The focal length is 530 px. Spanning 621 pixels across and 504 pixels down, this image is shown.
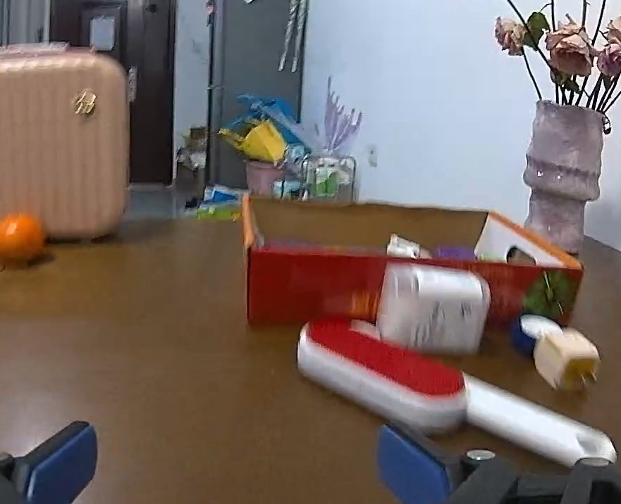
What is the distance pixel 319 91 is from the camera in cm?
290.4

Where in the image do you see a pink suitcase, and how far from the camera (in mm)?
[16,146], 560 mm

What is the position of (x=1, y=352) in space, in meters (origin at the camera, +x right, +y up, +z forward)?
(-0.242, -0.077, 0.358)

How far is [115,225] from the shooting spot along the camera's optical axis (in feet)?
2.129

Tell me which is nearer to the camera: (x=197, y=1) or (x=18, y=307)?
(x=18, y=307)

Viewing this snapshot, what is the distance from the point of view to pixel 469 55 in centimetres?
146.2

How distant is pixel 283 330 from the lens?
1.467 feet

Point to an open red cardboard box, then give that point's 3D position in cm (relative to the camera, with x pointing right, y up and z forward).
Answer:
(312,279), at (0.2, -2.3, 43.9)

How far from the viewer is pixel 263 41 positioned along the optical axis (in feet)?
10.149

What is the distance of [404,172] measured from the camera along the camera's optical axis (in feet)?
6.278

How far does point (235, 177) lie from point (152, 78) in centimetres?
196.2

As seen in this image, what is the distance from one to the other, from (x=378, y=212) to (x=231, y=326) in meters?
0.292

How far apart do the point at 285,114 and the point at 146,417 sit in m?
2.724

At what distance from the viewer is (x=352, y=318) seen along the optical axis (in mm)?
457

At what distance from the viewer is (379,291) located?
451mm

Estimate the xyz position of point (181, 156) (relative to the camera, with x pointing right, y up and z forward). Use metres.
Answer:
(-1.114, 0.851, 4.484)

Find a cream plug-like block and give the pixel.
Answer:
[562, 357]

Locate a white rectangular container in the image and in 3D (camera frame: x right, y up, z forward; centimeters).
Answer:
[432,308], at (9.7, -4.3, 40.8)

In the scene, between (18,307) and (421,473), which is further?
(18,307)

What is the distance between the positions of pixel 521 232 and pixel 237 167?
2826 millimetres

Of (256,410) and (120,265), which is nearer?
(256,410)
